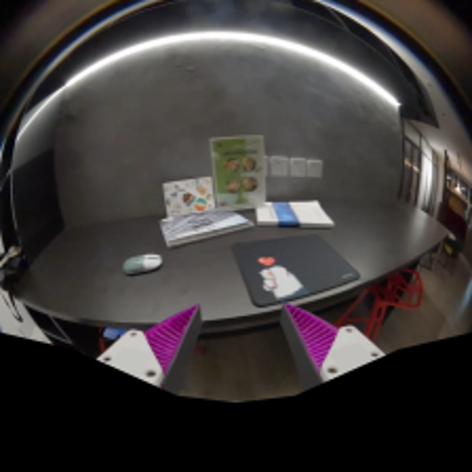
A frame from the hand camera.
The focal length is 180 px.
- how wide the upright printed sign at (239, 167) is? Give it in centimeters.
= 21.7
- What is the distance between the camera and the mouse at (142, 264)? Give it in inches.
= 16.3
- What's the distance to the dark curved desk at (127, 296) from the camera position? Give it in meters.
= 0.339
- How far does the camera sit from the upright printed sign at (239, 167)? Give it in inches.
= 28.0
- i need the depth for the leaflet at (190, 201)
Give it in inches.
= 30.0
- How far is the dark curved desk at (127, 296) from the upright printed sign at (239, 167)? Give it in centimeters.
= 60.6
